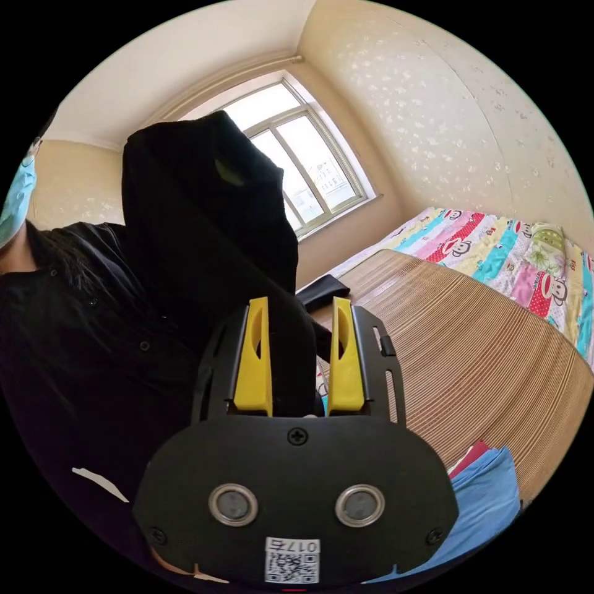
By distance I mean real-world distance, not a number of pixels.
**Question:** How far is the point at column 408, row 367 away from the point at column 411, row 247? A rough figure will do. Tell me briefly.
**Answer:** Just about 91 centimeters.

**Question:** Is the point at column 408, row 367 or the point at column 411, row 247 the nearer one? Answer in a sentence.
**Answer:** That would be the point at column 408, row 367.

**Question:** What is the depth value of the point at column 323, row 234? A rough figure will do. Tell me briefly.
**Answer:** 169 centimeters from the camera.

**Question:** Compute the norm of the vector from the point at column 413, row 237 to the point at column 323, row 234. A rough figure will do. Answer in a sentence.
**Answer:** They're about 88 centimeters apart.

**Question:** If you measured straight from the point at column 427, row 182 to the point at column 404, row 363 with a ruler, what would you get? A rough figure will do. Tell me briefly.
**Answer:** ~168 centimeters

